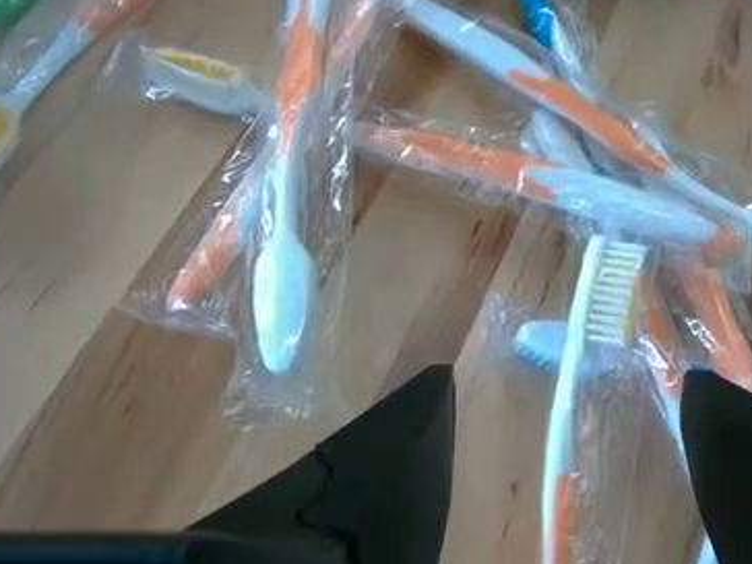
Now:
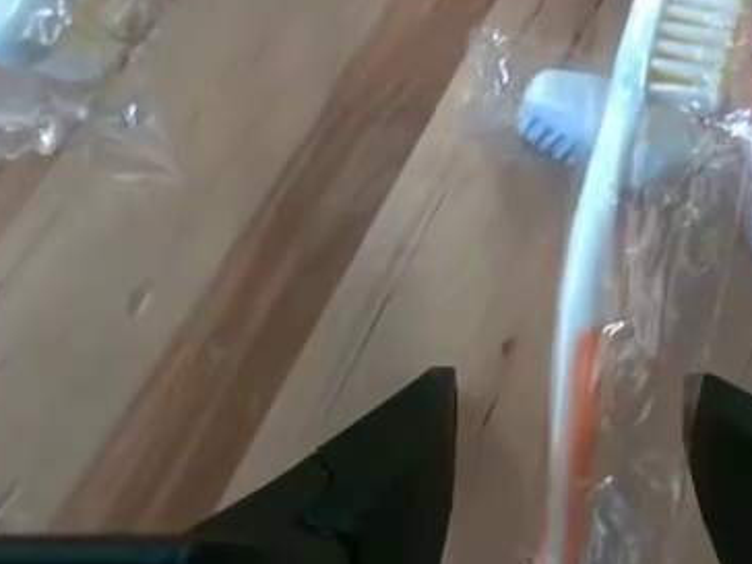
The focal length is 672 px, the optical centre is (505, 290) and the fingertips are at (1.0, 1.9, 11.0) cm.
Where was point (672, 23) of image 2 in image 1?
[596, 304]
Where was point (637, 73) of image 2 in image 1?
[579, 330]
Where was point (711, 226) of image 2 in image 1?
[629, 411]
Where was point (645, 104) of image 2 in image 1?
[585, 346]
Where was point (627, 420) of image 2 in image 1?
[585, 533]
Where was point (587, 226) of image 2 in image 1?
[559, 412]
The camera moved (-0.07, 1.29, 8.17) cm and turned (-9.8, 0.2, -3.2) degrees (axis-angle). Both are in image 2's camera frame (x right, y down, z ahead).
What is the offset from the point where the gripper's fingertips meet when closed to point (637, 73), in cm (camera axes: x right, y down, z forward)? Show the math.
Same point in image 1: (579, 330)
Lens distortion: small
Corrected for the turn = (579, 330) rotated by (9.8, -0.2, 3.2) degrees = (578, 219)
Disparity in y = 219 - 73 = 146 px
Pixels from centre = 219 - 290 = -71 px
Depth = (focal length * move down - pixels from centre * move ahead) / disparity = (672 * 1.29 - (-71) * 8.17) / 146 = (866.88 - (-580.07)) / 146 = 1446.95 / 146 = 9.9 cm
Right of the camera = (x - centre x) * depth / focal length = (637 - 505) * 9.9 / 672 = 1.9 cm
Down from the camera = (y - centre y) * depth / focal length = (73 - 290) * 9.9 / 672 = -3.2 cm
Offset = (right, down, depth) - fingertips = (1.9, -3.2, 9.9) - (1.0, 1.9, 11.0) = (0.9, -5.1, -1.1) cm
Between the fingers? no
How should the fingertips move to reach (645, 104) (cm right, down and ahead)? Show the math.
Same point in image 1: (585, 346)
Lens distortion: small
Corrected for the turn = (585, 346) rotated by (9.8, -0.2, 3.2) degrees = (583, 235)
Disparity in y = 235 - 104 = 131 px
Pixels from centre = 235 - 290 = -55 px
Depth = (focal length * move down - pixels from centre * move ahead) / disparity = (672 * 1.29 - (-55) * 8.17) / 131 = (866.88 - (-449.35)) / 131 = 1316.23 / 131 = 10.0 cm
Right of the camera = (x - centre x) * depth / focal length = (645 - 505) * 10.0 / 672 = 2.1 cm
Down from the camera = (y - centre y) * depth / focal length = (104 - 290) * 10.0 / 672 = -2.8 cm
Offset = (right, down, depth) - fingertips = (2.1, -2.8, 10.0) - (1.0, 1.9, 11.0) = (1.1, -4.7, -1.0) cm
Between the fingers? no
